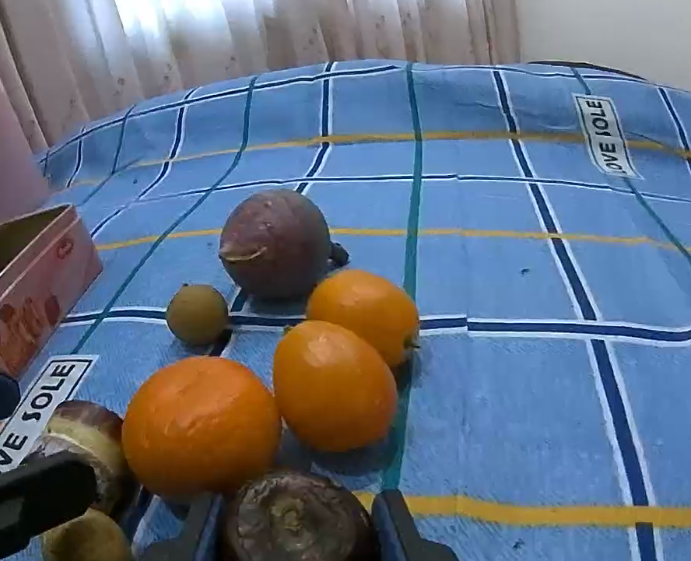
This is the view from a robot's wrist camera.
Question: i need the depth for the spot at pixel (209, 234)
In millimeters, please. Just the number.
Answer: 284

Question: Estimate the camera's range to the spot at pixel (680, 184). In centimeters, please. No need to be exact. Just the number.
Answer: 29

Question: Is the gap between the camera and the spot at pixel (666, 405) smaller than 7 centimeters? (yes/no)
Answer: No

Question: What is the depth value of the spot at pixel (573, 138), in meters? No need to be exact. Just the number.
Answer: 0.34

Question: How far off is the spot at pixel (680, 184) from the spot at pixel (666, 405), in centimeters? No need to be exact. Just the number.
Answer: 25

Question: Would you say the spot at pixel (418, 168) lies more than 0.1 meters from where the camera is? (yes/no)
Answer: Yes

